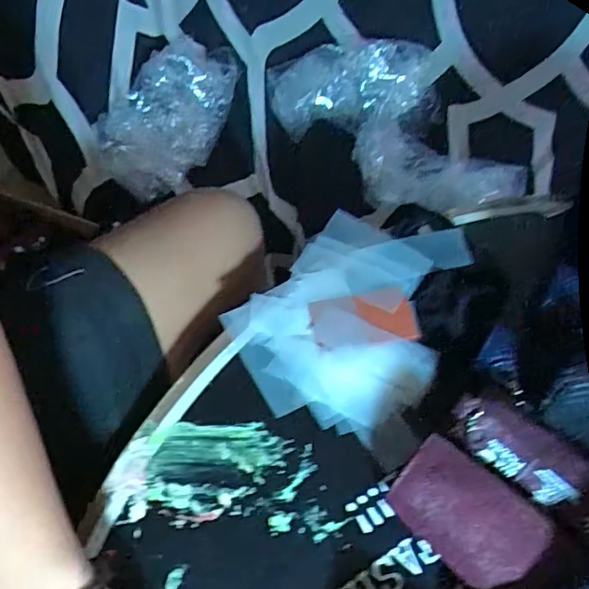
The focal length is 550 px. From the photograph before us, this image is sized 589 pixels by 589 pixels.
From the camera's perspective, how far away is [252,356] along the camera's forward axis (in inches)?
17.82

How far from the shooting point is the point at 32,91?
97.2cm

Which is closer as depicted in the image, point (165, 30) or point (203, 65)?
point (203, 65)

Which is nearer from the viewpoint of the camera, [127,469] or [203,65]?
[127,469]

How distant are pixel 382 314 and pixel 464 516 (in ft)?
0.60

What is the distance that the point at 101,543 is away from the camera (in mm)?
368

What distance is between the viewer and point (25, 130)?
1.02 metres

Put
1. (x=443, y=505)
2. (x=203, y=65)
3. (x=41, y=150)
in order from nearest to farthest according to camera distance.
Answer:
(x=443, y=505)
(x=203, y=65)
(x=41, y=150)

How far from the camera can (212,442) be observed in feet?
1.35

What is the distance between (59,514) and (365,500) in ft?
0.66

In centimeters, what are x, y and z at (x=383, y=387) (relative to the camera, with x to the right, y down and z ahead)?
(7.1, 7.4, 43.8)

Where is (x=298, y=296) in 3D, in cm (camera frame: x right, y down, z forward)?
(0.4, 0.2, 48.2)

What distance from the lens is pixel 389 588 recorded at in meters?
0.36

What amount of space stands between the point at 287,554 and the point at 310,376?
13.1cm

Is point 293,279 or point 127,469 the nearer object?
point 127,469

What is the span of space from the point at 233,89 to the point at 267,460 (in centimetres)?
77.2

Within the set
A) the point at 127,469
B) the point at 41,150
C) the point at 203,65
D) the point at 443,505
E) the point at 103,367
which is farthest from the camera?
the point at 41,150

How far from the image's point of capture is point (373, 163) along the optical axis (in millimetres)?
917

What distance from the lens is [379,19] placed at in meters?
1.10

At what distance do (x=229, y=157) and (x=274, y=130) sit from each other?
11.3cm

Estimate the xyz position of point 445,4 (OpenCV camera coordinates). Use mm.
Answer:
(272, -521, 989)

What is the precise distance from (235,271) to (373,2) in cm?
78.8

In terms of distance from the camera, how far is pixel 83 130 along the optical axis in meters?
0.91
